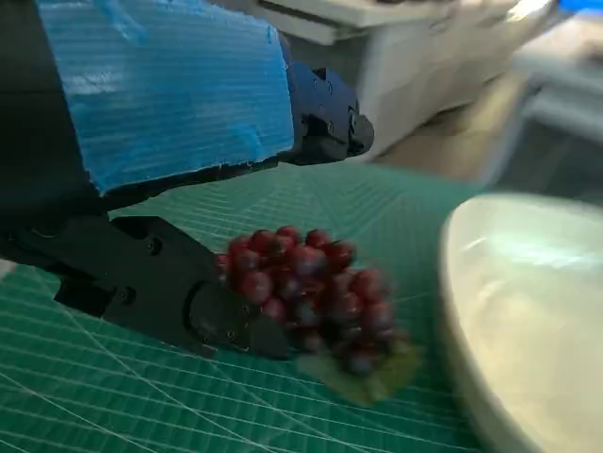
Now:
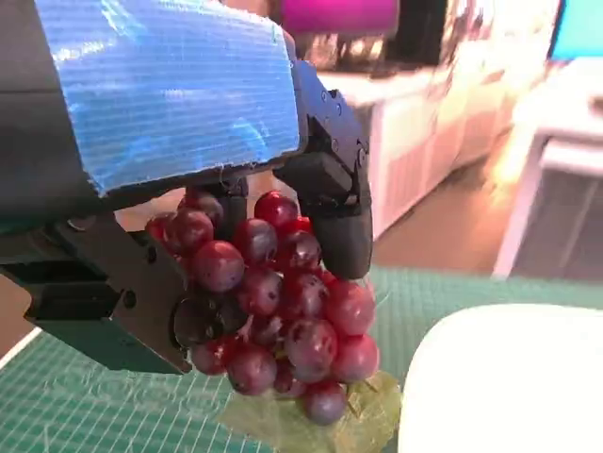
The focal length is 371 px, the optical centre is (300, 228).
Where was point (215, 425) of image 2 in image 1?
hidden
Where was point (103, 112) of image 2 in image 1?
on the gripper
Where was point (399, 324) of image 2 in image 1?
[411, 214]
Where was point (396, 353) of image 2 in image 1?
[408, 234]
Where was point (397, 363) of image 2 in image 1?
[409, 241]
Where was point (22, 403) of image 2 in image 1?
hidden
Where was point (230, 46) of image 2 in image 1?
moved
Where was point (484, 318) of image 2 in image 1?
[493, 204]
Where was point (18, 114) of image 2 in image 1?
on the gripper
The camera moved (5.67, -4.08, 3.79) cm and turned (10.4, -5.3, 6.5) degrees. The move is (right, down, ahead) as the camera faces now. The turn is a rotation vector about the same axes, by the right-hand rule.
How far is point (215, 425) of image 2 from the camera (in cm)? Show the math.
Same point in image 1: hidden, so can't triangulate
Depth by eye: about 22.4 cm
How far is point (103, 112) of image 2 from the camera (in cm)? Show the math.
Same point in image 1: it moves with the camera, so can't triangulate
Depth by eye: about 5.1 cm
